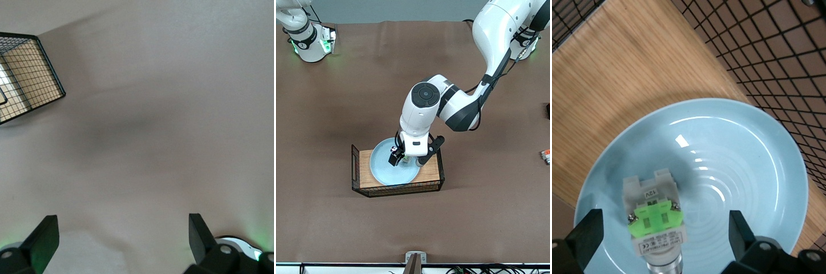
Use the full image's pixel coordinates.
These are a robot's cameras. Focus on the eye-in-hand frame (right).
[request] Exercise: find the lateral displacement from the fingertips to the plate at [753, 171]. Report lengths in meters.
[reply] 0.072m to the right
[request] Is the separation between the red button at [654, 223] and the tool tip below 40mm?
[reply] yes
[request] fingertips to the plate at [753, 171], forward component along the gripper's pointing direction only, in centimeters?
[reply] 2.4cm
